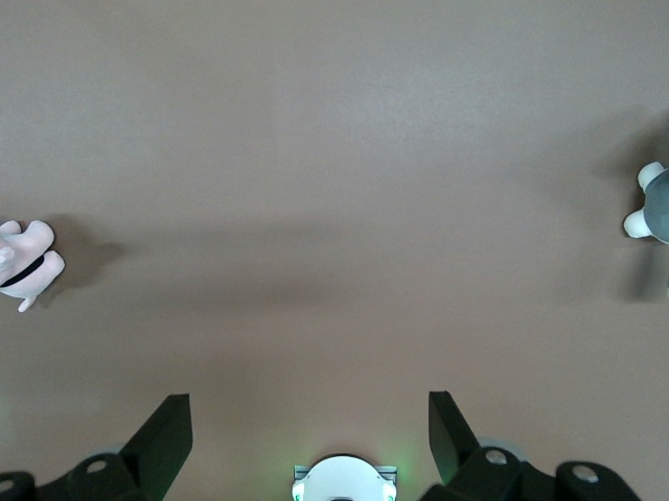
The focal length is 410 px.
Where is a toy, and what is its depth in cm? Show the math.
Position in the image: (28, 268)
Edge pixels: (32, 221), (32, 304)
Size in the image = 304 - 221 = 83 px
Actual size: about 13.7 cm
Distance from the camera = focal length * actual size / size in the image = 410 * 13.7 / 83 = 67.7 cm
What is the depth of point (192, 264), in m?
0.654
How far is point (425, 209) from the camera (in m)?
0.617
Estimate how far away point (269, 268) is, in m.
0.650
